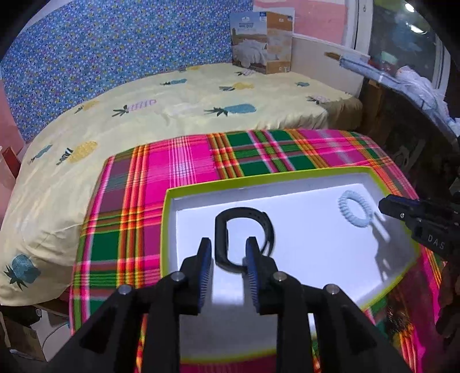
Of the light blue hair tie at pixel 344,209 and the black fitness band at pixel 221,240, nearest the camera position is the black fitness band.
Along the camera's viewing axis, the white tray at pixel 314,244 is 0.158m out.
